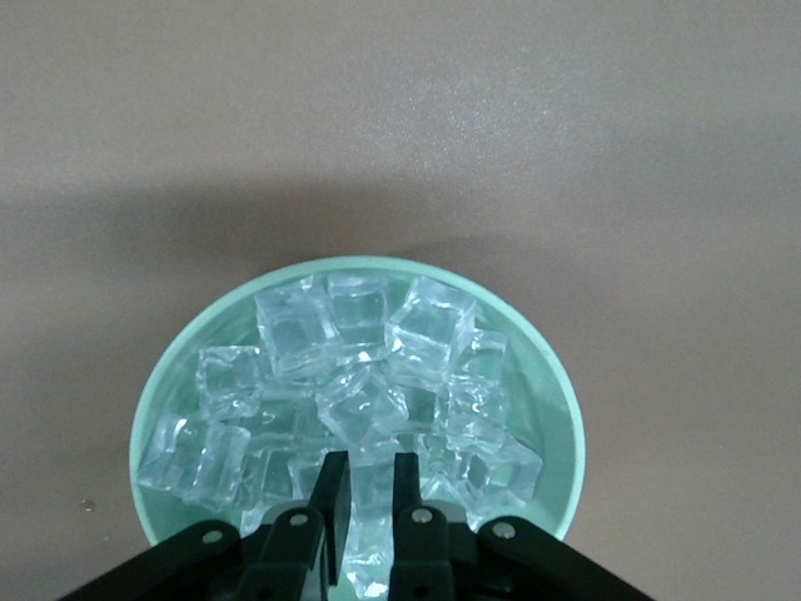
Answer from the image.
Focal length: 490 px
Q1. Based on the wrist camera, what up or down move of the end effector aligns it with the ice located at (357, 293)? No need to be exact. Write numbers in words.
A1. six centimetres up

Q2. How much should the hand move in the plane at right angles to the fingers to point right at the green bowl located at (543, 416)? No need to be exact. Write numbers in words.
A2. five centimetres right and three centimetres up

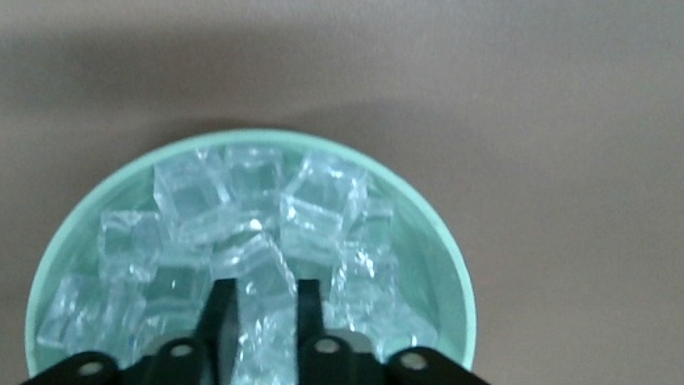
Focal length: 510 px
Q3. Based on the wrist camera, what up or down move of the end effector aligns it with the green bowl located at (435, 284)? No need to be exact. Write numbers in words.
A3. one centimetre up

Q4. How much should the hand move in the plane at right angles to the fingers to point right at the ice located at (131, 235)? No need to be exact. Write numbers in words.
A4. four centimetres left and three centimetres up

